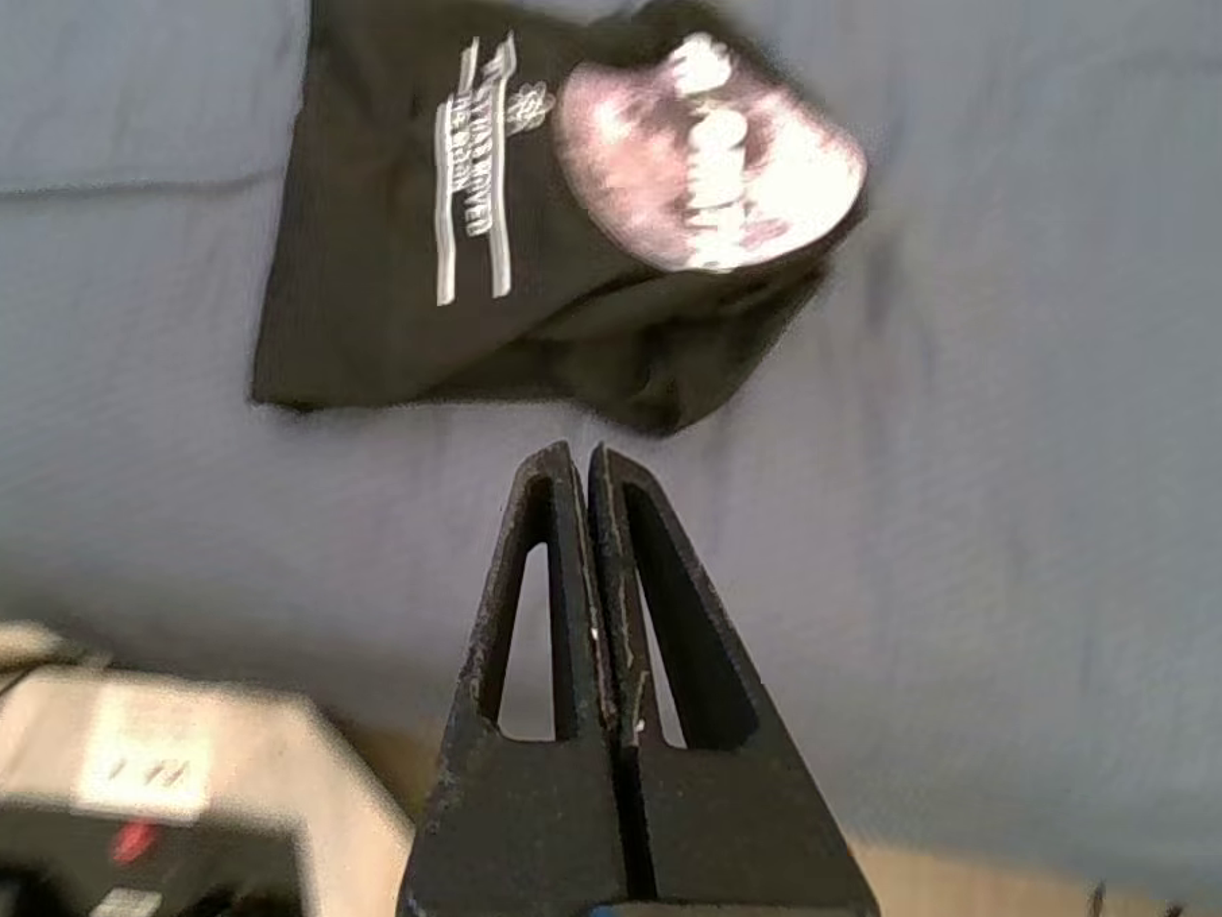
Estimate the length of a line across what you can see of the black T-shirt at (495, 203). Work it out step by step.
True size ≈ 25.8 cm
Opposite edges: (286, 189), (846, 228)
Size in the image = √((846 - 286)² + (228 - 189)²) = 561 px
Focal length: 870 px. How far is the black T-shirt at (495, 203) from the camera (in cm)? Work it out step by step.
Depth = focal length × true size / size in the image = 870 × 25.8 / 561 = 40.0 cm
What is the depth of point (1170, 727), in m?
0.372
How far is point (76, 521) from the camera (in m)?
0.419
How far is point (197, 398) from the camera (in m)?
0.423
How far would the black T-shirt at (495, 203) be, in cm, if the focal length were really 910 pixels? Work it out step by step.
Depth = focal length × true size / size in the image = 910 × 25.8 / 561 = 41.9 cm
